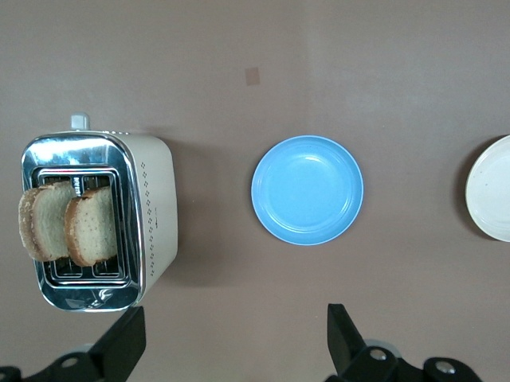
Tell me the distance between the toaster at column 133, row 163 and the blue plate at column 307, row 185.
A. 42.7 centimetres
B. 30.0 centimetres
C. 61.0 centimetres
B. 30.0 centimetres

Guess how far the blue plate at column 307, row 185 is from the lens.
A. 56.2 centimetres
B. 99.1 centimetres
A. 56.2 centimetres

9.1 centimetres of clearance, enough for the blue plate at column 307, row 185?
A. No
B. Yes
A. No

